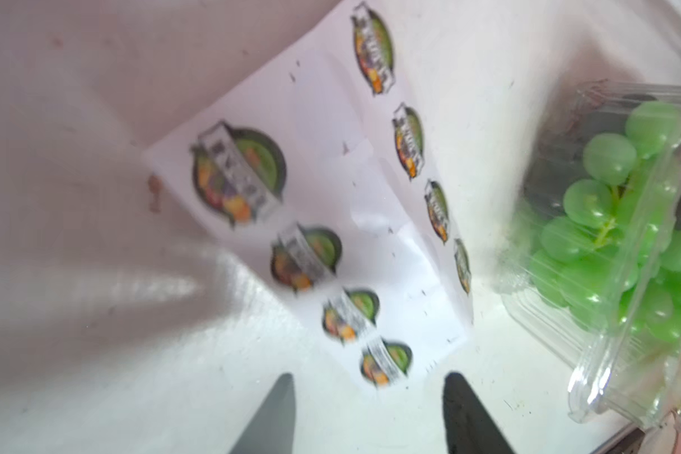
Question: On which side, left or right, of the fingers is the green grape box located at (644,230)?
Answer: For the green grape box located at (644,230), it's right.

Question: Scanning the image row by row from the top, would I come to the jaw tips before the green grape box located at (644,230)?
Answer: No.

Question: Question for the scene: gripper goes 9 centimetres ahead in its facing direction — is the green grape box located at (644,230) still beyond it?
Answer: No.

